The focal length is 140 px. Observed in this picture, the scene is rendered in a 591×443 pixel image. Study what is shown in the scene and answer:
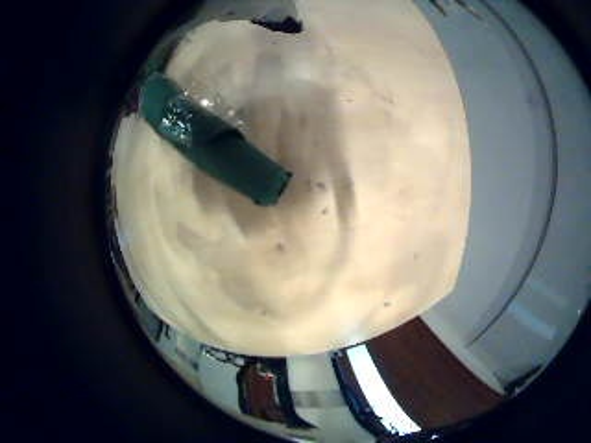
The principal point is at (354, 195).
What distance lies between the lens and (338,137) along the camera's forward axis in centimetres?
10.9

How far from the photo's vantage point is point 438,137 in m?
0.140

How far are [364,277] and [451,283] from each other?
224 millimetres

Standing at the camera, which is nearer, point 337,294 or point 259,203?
point 259,203

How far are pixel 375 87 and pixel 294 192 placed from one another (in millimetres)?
121

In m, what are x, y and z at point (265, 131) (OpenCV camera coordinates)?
(-0.070, -0.049, 0.090)

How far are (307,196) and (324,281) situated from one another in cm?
9.1

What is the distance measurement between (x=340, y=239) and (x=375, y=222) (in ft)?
0.122

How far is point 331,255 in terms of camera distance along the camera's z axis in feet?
0.411

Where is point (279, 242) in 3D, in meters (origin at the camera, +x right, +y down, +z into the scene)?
(-0.066, 0.042, 0.109)

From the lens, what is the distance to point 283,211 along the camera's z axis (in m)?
0.106

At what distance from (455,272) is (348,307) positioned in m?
0.217

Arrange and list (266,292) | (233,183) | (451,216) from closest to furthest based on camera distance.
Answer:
(233,183) → (266,292) → (451,216)

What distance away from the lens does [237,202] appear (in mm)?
92

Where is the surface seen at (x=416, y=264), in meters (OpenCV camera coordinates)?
(0.083, 0.094, 0.165)

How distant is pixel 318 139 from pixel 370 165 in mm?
49

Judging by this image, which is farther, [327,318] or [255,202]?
[327,318]

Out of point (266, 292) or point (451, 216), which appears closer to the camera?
point (266, 292)

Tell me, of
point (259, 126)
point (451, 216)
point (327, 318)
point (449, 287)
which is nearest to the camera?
point (259, 126)

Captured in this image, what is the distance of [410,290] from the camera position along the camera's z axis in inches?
6.90

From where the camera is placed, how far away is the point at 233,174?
62 millimetres

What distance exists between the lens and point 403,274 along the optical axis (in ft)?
0.528

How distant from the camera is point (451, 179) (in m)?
0.158
